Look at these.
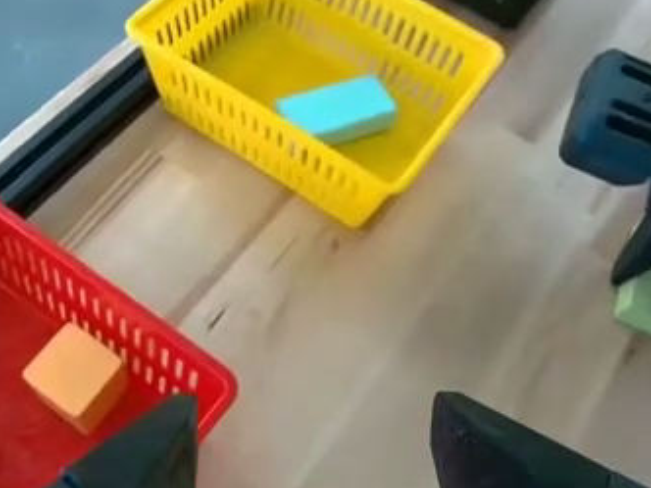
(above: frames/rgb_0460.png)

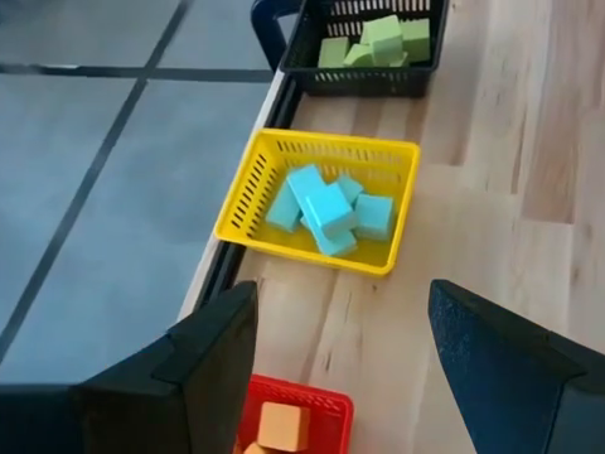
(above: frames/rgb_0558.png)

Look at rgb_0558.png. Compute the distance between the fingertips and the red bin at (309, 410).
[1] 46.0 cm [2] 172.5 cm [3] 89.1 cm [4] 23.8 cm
[4] 23.8 cm
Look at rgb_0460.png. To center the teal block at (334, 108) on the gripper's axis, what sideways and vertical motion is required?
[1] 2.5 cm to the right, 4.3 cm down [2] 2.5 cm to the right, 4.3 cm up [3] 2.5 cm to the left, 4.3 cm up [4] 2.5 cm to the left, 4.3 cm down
[2] 2.5 cm to the right, 4.3 cm up
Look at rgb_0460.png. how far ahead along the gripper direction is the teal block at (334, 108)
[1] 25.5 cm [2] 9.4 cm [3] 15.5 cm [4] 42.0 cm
[1] 25.5 cm
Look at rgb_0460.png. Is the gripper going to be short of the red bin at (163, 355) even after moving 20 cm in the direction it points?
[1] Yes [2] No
[2] No
